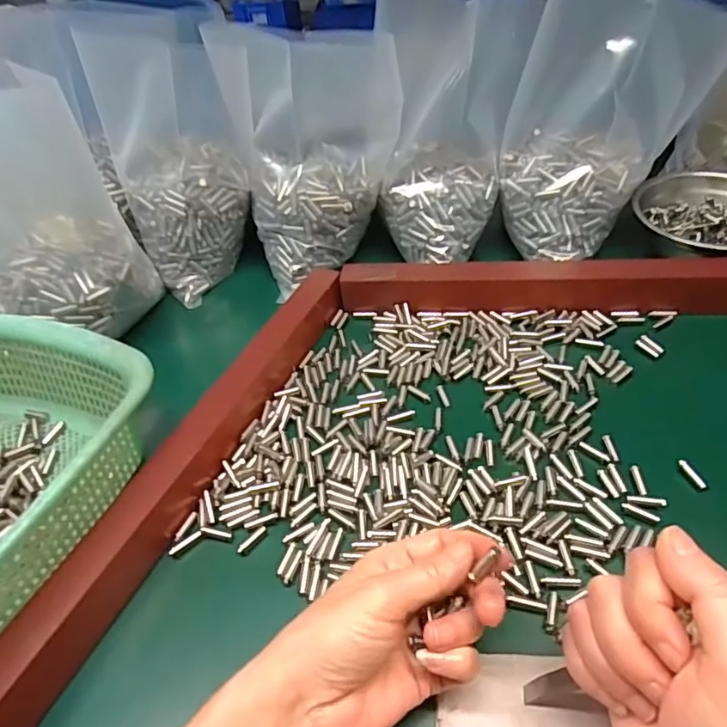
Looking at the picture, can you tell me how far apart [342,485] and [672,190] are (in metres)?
0.400

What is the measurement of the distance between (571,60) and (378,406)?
0.311 metres

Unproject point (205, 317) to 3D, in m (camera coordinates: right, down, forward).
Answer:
(-0.165, -0.048, 0.582)

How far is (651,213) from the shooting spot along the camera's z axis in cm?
51.8

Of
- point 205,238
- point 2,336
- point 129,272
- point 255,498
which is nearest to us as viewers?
point 255,498

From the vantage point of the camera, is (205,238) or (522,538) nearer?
(522,538)

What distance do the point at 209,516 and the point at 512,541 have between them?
0.616ft

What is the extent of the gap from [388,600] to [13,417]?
13.50 inches

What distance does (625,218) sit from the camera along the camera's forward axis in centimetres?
51.7

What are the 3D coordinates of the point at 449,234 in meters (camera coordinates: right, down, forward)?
(0.076, -0.114, 0.489)

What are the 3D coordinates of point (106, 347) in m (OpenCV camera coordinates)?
(-0.170, -0.011, 0.367)

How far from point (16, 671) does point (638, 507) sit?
0.340m

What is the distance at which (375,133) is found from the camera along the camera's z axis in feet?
1.592

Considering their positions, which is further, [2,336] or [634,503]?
[2,336]

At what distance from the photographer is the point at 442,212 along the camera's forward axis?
0.488 metres

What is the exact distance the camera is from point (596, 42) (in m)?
0.424

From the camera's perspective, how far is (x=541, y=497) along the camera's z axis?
34.1cm

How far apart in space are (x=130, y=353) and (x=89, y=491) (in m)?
0.088

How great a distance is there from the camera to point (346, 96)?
1.539ft

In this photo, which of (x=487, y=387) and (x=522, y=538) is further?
(x=487, y=387)

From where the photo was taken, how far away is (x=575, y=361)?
16.67 inches

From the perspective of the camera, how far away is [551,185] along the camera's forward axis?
0.466 m

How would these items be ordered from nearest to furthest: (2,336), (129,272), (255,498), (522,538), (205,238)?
(522,538)
(255,498)
(2,336)
(129,272)
(205,238)
